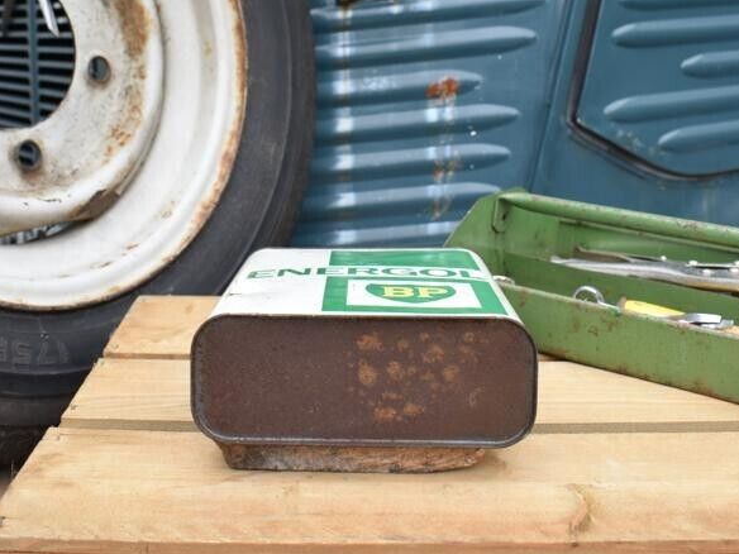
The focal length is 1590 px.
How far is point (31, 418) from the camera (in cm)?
126.5
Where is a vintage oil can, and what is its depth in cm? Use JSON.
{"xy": [363, 362], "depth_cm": 99.3}
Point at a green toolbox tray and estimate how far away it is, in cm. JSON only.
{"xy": [730, 362], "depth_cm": 111.8}
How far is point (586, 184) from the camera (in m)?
1.51
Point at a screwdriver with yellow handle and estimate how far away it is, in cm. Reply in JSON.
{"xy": [709, 323], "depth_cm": 118.9}
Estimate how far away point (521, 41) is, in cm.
149.7
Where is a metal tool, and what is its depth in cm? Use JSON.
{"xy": [699, 273], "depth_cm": 124.9}
